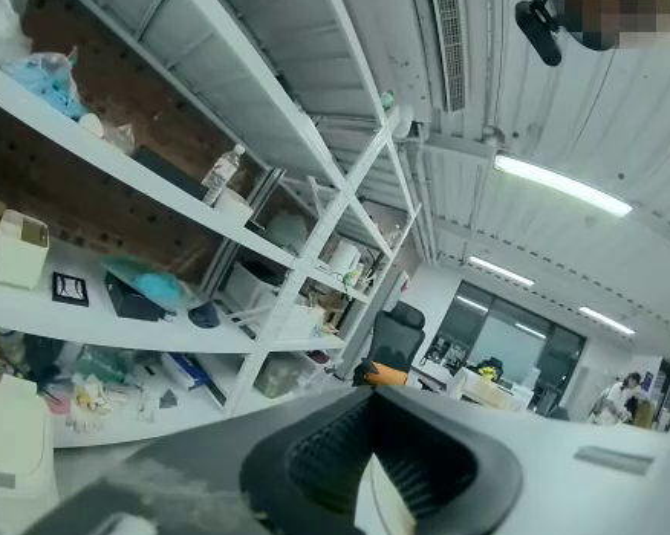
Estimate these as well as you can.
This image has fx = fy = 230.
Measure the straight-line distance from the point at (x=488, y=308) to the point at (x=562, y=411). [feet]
8.7 feet
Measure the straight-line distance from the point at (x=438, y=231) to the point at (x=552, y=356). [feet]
12.7 feet
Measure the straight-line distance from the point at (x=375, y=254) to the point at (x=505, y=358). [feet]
13.6 feet
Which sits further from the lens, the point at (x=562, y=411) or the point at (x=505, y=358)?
The point at (x=505, y=358)
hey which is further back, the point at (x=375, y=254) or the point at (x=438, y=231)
The point at (x=438, y=231)
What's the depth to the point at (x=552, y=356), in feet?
11.6 feet
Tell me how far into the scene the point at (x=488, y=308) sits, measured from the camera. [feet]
14.8 feet
